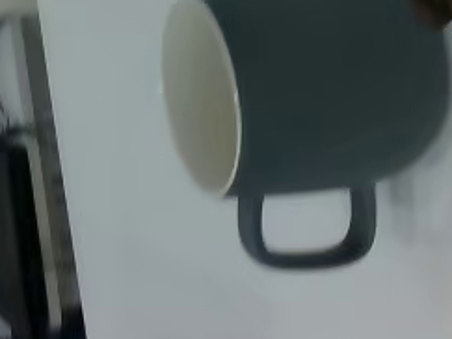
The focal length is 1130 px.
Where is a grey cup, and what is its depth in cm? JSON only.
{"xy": [305, 81], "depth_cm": 38.8}
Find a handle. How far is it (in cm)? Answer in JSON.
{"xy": [363, 211], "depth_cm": 44.8}
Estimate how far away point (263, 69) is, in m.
0.384
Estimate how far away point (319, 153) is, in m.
0.397
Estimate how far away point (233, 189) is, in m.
0.398
